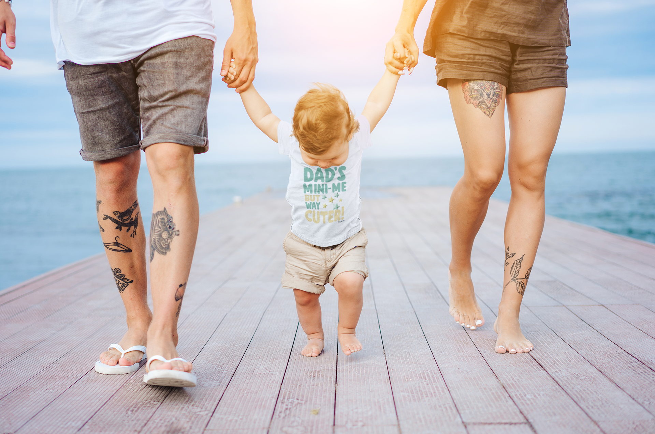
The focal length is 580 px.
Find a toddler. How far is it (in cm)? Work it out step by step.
Pixel: (324, 201)
Edge pixels: (320, 352), (322, 86)
Size in pixels = sqrt((322 - 320)**2 + (352 - 86)**2) = 266 px
Actual size ~ 81.8 cm
Distance = focal length * actual size / size in pixels = 580 * 81.8 / 266 = 178.4 cm
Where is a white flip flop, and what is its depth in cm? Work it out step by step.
Pixel: (168, 375)
Edge pixels: (145, 369), (196, 382)
Size in pixels = sqrt((196 - 145)**2 + (382 - 369)**2) = 53 px
Actual size ~ 13.4 cm
Distance = focal length * actual size / size in pixels = 580 * 13.4 / 53 = 146.6 cm
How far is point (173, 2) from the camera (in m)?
1.626
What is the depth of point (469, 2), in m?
1.843
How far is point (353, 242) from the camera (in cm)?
176.9
